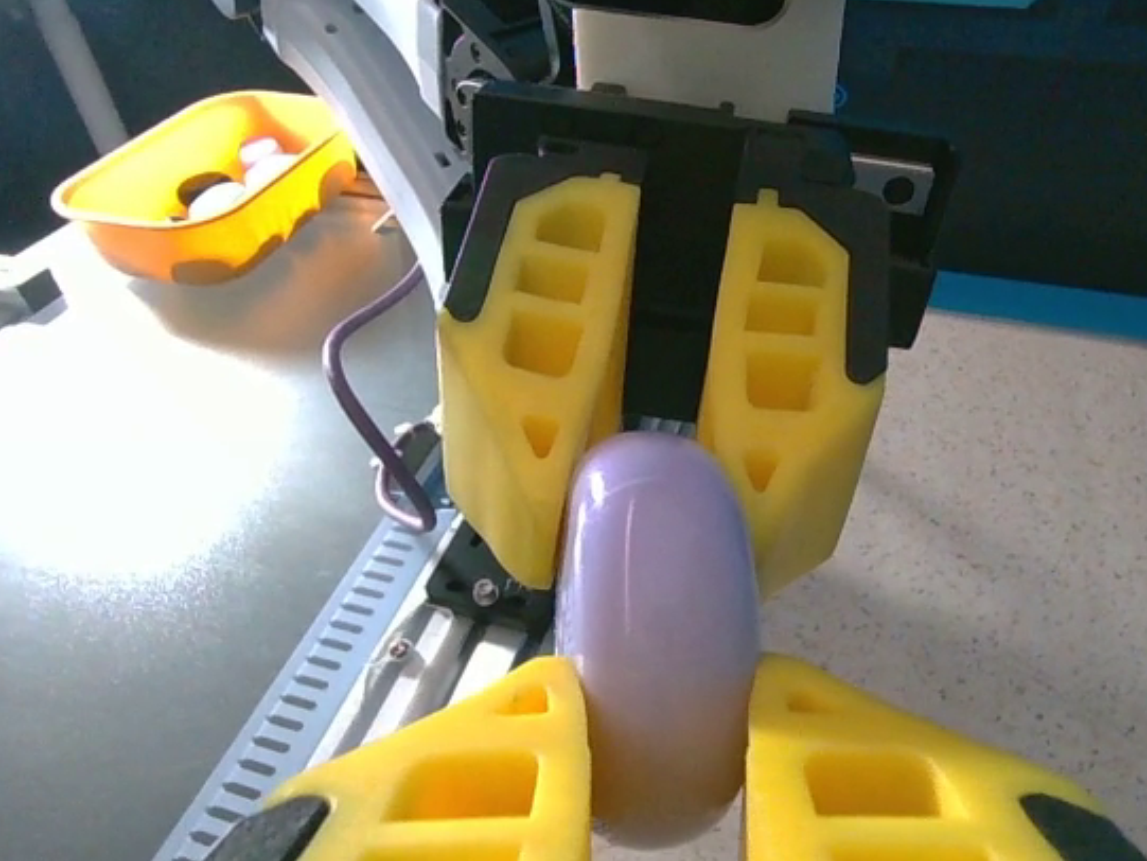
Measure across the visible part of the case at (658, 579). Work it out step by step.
Real size ≈ 4.3 cm
Endpoints: (658, 435), (658, 845)
Size in the image = 845 - 435 = 410 px
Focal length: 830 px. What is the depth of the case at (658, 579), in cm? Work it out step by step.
Distance = focal length * real size / size in the image = 830 * 4.3 / 410 = 8.7 cm
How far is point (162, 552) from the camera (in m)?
0.469
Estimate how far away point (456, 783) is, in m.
0.071
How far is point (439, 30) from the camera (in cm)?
29.6
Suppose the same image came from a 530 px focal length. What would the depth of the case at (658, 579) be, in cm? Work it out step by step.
Distance = focal length * real size / size in the image = 530 * 4.3 / 410 = 5.6 cm
